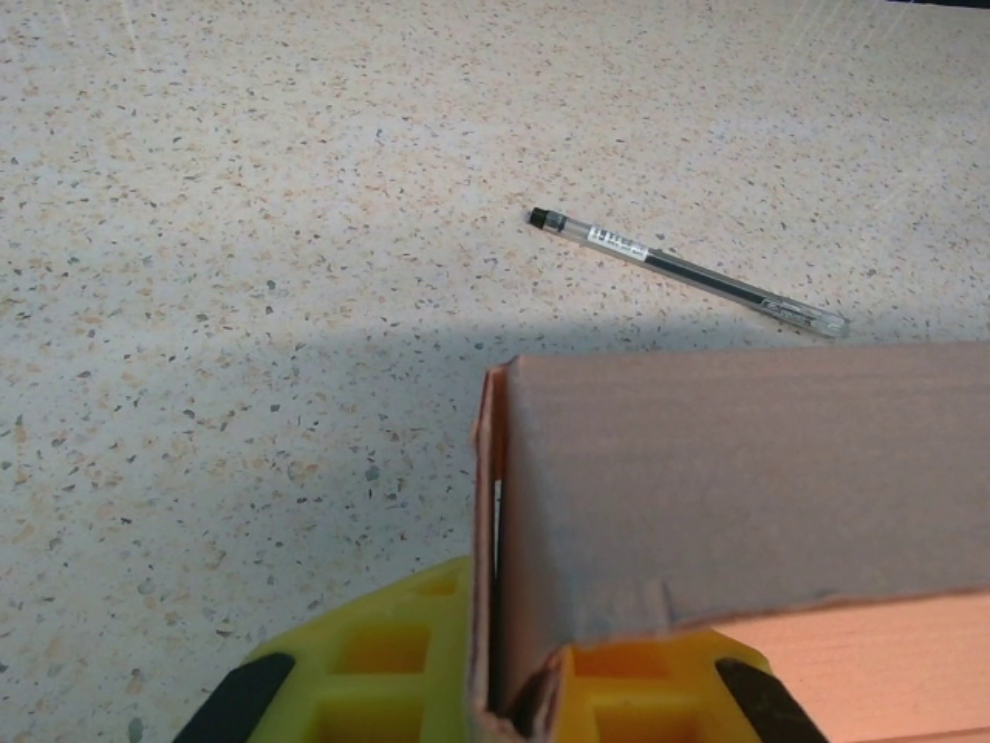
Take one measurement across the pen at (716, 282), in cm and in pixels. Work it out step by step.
Physical size: about 14.4 cm
Opposite edges: (530, 215), (848, 331)
Size in pixels = sqrt((848 - 530)^2 + (331 - 215)^2) = 338 px
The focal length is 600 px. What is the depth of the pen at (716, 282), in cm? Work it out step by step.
Distance from the camera = focal length * physical size / size in pixels = 600 * 14.4 / 338 = 25.6 cm
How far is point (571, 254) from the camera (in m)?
0.259
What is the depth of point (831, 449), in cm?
6.9
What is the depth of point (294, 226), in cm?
23.9
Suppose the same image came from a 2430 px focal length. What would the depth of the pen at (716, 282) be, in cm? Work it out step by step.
Distance from the camera = focal length * physical size / size in pixels = 2430 * 14.4 / 338 = 103.5 cm
